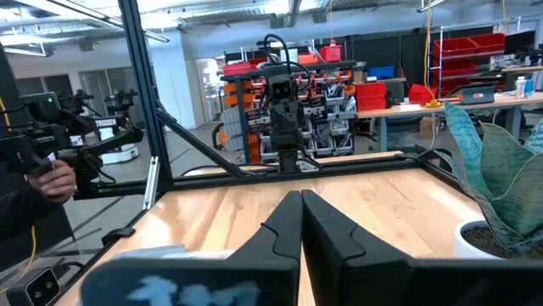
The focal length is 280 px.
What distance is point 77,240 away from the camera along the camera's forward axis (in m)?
2.106

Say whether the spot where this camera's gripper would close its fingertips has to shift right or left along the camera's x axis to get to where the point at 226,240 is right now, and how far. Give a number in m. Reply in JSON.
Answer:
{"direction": "left", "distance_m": 0.090}

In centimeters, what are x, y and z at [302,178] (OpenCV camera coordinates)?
(7.7, 6.2, 72.9)

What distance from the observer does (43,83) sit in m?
4.521

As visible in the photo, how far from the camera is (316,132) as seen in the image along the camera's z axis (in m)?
2.328

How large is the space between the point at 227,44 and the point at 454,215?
16.291 feet

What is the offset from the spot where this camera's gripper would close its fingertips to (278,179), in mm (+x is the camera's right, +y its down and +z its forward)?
(4, 48, 620)

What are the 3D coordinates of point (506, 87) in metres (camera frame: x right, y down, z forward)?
(2.496, -0.724, 2.921)

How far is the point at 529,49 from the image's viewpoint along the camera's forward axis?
333.3cm

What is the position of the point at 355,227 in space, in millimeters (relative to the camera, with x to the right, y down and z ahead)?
(22, 19, 72)

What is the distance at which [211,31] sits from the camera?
4.817m

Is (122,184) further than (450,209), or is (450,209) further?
(122,184)

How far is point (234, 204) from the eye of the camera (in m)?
0.618

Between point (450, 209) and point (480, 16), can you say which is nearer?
point (450, 209)

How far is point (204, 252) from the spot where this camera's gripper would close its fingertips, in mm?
380

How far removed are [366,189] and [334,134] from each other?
166.6cm

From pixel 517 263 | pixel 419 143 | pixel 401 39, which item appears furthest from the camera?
pixel 401 39

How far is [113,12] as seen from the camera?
173.68 inches

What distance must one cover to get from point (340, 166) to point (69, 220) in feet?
8.793

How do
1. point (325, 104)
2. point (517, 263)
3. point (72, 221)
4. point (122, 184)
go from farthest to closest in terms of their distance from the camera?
point (72, 221) → point (325, 104) → point (122, 184) → point (517, 263)

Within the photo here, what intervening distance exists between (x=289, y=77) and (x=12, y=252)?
1970 millimetres

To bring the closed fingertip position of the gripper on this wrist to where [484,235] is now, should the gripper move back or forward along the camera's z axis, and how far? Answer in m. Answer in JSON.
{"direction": "forward", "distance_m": 0.208}

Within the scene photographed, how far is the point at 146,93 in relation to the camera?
2.204 feet

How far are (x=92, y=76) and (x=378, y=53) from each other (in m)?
4.471

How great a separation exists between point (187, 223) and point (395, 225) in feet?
1.287

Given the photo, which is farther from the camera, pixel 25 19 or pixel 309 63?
pixel 25 19

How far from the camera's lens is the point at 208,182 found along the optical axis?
734 mm
